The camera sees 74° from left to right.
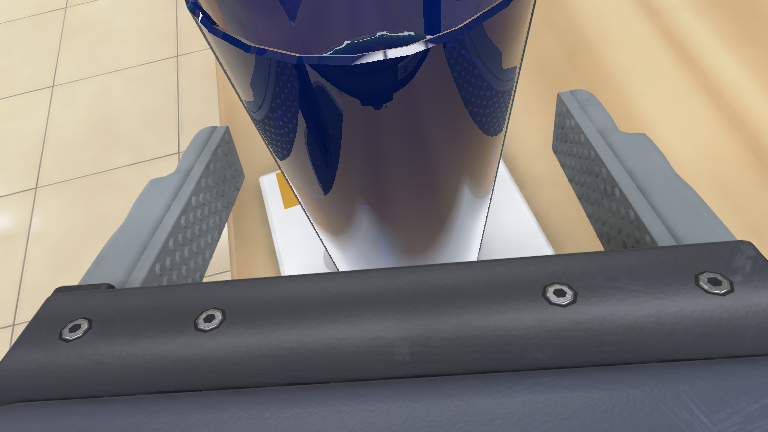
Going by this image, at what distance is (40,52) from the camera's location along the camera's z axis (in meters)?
1.698

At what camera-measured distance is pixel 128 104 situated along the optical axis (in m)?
1.526

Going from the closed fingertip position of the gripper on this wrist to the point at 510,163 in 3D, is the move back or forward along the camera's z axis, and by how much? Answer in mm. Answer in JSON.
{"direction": "forward", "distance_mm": 52}

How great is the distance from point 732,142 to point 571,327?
0.190 meters

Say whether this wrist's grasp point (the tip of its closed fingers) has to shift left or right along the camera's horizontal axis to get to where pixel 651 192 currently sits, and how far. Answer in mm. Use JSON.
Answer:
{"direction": "right", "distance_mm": 54}

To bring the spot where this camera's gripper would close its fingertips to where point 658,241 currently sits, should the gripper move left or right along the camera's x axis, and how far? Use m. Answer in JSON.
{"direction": "right", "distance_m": 0.049}

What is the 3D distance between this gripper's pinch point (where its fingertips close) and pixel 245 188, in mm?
89

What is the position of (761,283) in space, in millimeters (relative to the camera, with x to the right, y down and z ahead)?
(51, 9, 68)

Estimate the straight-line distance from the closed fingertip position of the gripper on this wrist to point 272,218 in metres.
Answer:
0.071

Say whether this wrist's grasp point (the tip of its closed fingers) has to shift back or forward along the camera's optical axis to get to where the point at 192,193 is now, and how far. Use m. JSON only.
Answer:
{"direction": "back", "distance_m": 0.032}

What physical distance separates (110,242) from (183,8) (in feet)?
6.165

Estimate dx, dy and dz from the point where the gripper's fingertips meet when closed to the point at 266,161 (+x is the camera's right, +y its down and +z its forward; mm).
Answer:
(-56, 1, 67)

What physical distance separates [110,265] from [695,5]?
27.9 cm

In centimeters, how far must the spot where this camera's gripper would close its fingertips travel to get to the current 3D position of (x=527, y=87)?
10.2

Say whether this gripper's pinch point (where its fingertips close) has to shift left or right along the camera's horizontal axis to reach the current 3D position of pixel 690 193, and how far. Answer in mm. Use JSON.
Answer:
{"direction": "right", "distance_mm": 61}

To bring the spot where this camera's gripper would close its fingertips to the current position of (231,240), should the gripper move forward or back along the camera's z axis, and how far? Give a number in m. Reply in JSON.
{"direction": "forward", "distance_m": 0.048}

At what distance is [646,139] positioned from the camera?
0.124 metres

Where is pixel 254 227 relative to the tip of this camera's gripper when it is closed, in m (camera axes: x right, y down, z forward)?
(-0.057, 0.030, 0.050)

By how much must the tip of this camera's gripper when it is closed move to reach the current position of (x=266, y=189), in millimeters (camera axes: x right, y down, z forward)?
(-52, 14, 53)

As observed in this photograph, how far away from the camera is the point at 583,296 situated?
0.070 metres
